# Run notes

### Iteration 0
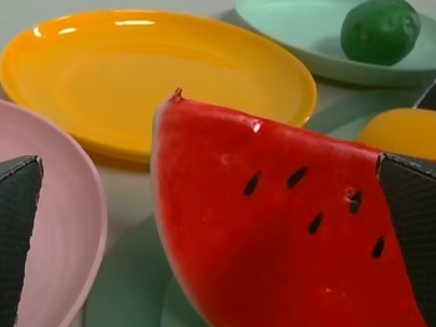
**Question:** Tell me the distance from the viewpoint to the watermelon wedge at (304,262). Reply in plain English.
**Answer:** Estimated at 144 millimeters.

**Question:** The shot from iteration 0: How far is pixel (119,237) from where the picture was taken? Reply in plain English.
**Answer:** Maybe 200 millimeters.


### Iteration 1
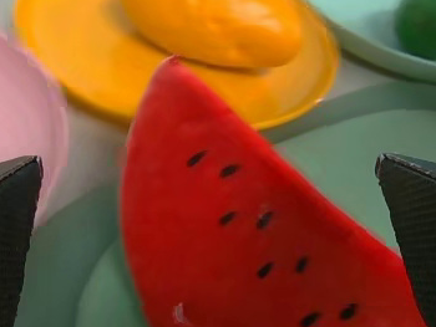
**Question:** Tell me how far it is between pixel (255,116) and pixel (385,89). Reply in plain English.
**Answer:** It's about 105 millimeters.

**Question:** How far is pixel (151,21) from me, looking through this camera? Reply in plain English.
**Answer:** Approximately 272 millimeters.

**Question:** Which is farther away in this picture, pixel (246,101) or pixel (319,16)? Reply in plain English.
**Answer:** Pixel (319,16) is farther.

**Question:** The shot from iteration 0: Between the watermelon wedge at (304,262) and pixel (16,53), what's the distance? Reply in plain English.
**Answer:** roughly 238 millimeters

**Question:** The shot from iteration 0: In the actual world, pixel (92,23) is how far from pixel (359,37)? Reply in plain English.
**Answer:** Roughly 200 millimeters in a straight line.

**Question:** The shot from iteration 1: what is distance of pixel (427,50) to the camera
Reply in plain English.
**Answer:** It's 344 millimeters away.

